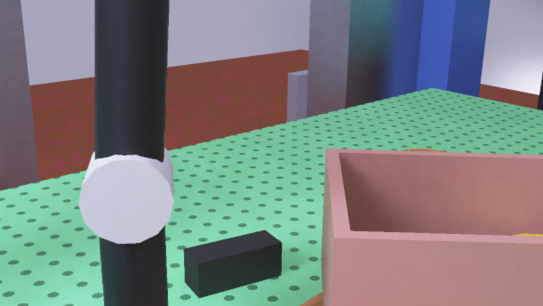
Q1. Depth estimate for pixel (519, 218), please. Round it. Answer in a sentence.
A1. I'd estimate 25 inches.

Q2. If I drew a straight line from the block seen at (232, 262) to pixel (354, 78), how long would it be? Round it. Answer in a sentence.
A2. I get 56 inches.

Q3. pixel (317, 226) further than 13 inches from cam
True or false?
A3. true

